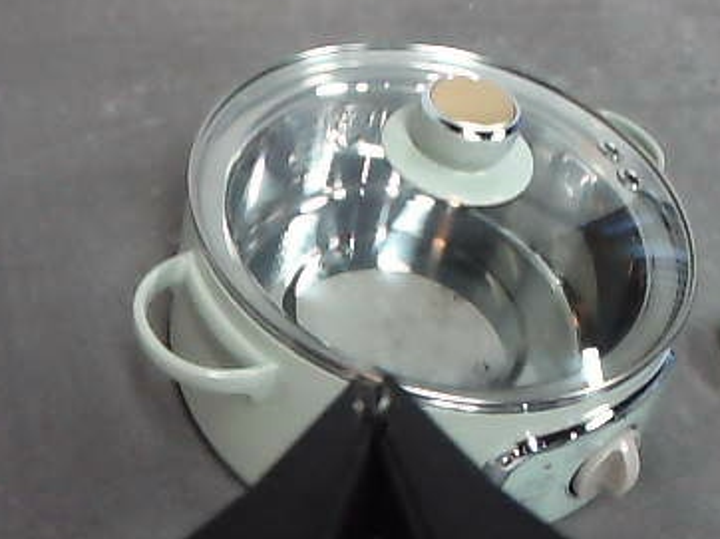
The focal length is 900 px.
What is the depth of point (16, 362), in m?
0.471
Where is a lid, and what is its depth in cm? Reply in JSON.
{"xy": [498, 261], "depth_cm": 51.2}
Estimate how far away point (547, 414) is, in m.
0.346
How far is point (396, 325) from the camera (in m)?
0.503
